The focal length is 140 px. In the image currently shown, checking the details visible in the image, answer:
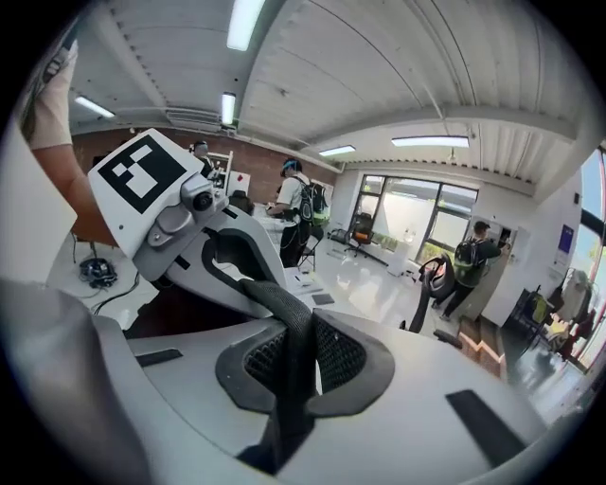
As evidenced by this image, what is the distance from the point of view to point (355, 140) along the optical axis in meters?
2.92

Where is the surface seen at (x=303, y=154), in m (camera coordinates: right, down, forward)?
(-0.194, -2.742, 4.094)

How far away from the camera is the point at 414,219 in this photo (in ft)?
10.68

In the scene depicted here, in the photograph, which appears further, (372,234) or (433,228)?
(372,234)

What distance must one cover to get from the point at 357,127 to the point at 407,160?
185.1 cm

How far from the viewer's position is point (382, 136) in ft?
7.82

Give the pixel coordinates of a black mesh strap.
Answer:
(290,332)

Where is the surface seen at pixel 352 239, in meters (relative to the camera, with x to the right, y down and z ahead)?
(1.340, -0.089, 4.349)

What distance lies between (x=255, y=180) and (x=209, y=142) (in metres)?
1.72

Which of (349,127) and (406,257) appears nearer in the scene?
(349,127)

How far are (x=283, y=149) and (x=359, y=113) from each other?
2.57 m

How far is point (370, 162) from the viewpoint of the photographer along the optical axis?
4.05 m

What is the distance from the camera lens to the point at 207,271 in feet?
0.31

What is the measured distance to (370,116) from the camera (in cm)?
186.4

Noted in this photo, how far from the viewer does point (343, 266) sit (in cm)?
311.7

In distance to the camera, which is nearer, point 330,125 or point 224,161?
point 330,125

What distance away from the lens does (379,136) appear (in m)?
2.42

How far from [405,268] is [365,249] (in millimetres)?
1324
